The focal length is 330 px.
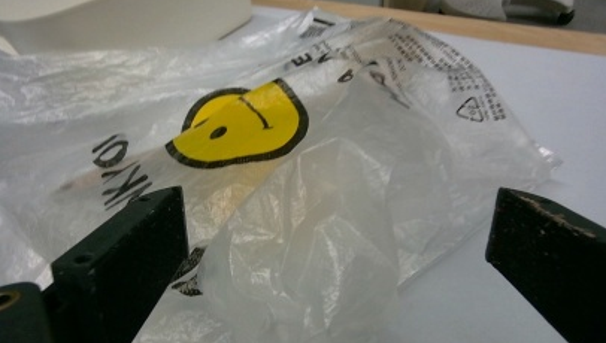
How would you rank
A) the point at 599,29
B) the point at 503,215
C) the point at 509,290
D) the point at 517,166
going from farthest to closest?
the point at 599,29 → the point at 517,166 → the point at 509,290 → the point at 503,215

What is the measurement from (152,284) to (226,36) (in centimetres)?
39.5

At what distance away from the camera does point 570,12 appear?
1.538m

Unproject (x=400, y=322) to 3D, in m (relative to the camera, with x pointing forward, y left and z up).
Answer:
(0.155, -0.047, -0.073)

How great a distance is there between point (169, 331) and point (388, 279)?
4.45 inches

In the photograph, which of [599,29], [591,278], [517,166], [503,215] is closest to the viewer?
[591,278]

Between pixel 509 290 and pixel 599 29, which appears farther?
pixel 599 29

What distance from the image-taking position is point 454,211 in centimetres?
19.0

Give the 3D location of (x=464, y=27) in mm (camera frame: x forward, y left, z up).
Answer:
(401, -203, 180)

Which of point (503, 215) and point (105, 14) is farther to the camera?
point (105, 14)

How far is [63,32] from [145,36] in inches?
2.82

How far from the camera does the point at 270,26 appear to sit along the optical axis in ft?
1.381

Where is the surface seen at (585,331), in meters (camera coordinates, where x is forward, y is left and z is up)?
(0.064, -0.057, -0.032)

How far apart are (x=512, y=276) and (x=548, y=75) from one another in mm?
278

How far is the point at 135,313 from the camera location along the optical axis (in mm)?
70

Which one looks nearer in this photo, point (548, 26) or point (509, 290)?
point (509, 290)

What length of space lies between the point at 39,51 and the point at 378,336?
1.091ft

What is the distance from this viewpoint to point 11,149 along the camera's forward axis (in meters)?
0.276

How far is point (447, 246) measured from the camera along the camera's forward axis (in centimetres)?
17.9

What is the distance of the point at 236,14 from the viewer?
1.342 ft

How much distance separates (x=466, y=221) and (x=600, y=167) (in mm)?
103

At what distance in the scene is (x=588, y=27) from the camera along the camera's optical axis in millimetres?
1482

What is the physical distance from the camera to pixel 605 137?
222 mm
